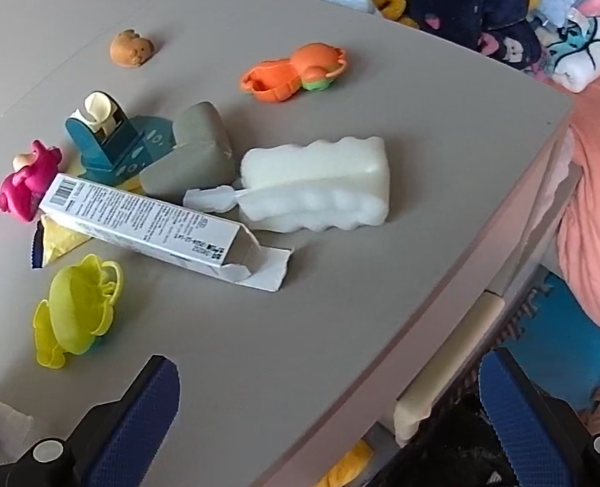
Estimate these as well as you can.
The estimated depth of the spot at (367, 450) from the camera is 828 millimeters.
Behind the spot at (275, 341), at a greater camera distance, sits the spot at (21, 239), by 84 millimeters.
The distance from the camera to the spot at (387, 167) comes out to 234 millimeters.
Of the two, the spot at (323, 102) and the spot at (283, 186), the farther is the spot at (323, 102).
The real-world distance between the spot at (367, 450) and the spot at (421, 95) is approximately 759 millimeters.
